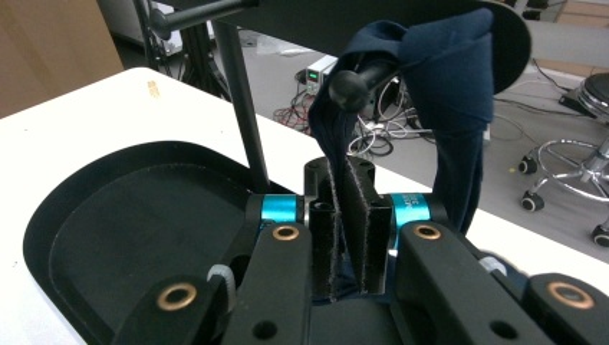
### please estimate depth for the point at (154, 265)
A rough figure will do.
About 0.23 meters.

### How far is the point at (365, 147) located from the black horizontal rod at pixel (349, 89)? A rough figure will do. Not visible? Then just say "can't see it".
About 1.38 meters.

### how far away is the point at (583, 122) from the camera in this shot
A rough figure will do.
About 1.52 meters.

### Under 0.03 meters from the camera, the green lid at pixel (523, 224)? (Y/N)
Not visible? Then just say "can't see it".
can't see it

